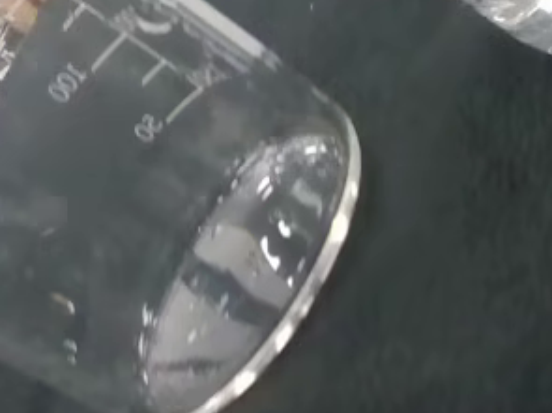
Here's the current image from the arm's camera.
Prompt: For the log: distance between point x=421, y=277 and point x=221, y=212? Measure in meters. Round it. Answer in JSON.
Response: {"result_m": 0.04}

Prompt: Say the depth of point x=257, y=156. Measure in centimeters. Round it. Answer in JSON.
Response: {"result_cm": 17}

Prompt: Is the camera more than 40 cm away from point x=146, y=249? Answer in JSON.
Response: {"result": false}

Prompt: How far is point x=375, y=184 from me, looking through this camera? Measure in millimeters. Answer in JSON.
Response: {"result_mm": 175}

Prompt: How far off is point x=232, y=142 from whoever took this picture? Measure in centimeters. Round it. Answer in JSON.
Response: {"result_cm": 17}

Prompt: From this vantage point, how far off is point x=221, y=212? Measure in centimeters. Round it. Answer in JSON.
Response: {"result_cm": 17}

